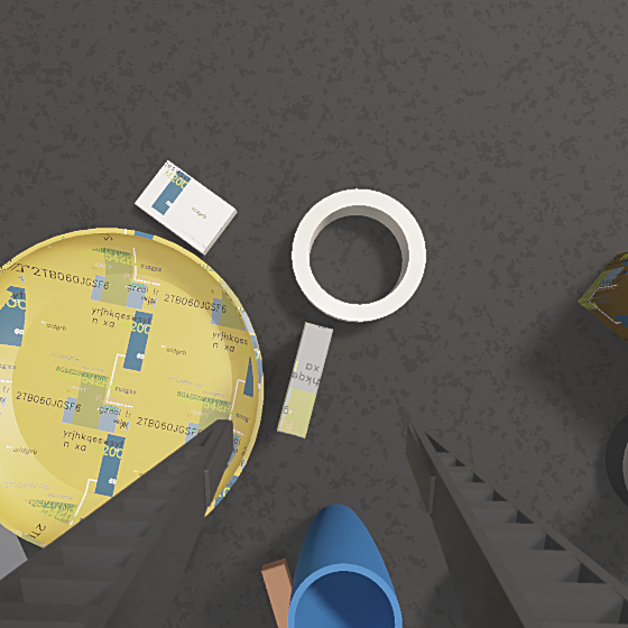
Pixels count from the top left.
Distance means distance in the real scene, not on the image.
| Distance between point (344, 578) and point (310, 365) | 168 millimeters |
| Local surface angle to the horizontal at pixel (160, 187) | 0 degrees |
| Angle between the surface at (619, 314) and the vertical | 0 degrees |
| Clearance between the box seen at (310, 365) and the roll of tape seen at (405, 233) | 11 millimeters |
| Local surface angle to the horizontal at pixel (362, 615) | 85 degrees |
